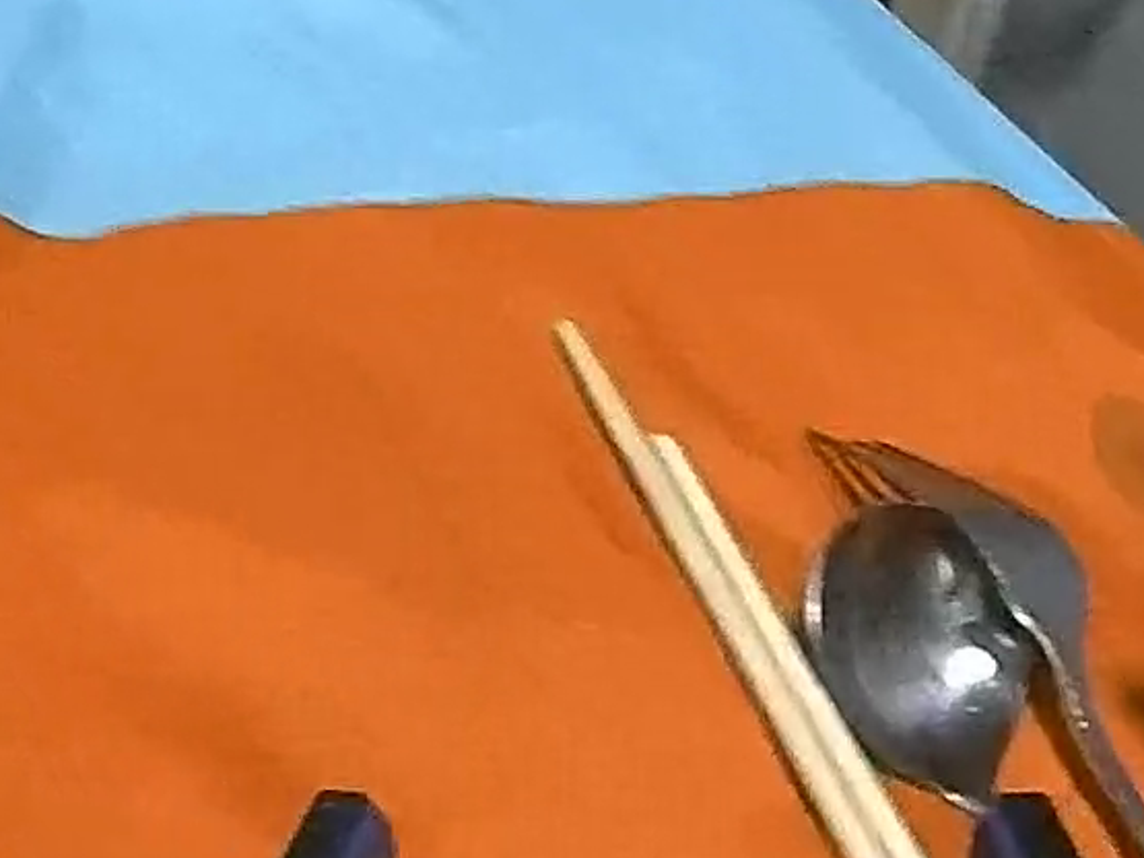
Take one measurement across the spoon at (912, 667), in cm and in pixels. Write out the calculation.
Real size ≈ 3.1 cm
Opposite edges: (840, 709), (1008, 613)
Size in pixels = √((1008 - 840)² + (709 - 613)²) = 193 px
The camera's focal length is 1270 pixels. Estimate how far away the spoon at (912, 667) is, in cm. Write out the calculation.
Depth = focal length × real size / size in pixels = 1270 × 3.1 / 193 = 20.4 cm
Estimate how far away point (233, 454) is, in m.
0.205
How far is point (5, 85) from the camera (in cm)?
25.5
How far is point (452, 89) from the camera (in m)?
0.295
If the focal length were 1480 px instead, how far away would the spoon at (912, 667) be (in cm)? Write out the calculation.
Depth = focal length × real size / size in pixels = 1480 × 3.1 / 193 = 23.8 cm
